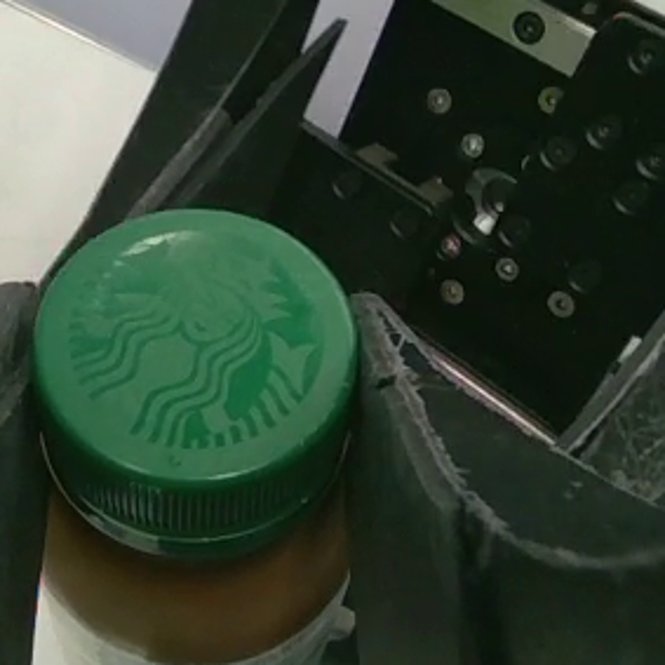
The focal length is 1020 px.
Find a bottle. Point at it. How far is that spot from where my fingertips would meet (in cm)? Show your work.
Where the fingertips would meet: at (196, 312), depth ≈ 14.9 cm
Bottle: at (191, 353), depth ≈ 11.7 cm
Forward = object depth − fingertip depth = 11.7 − 14.9 = -3.2 cm
Right of the fingertips ≈ 0.1 cm
Down from the fingertips ≈ 0.1 cm
Distance = √(forward² + right² + down²) = √((-3.2)² + 0.1² + 0.1²) = 3.2 cm
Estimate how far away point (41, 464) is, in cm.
12.8
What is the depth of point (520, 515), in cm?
7.1
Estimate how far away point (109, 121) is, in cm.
68.8
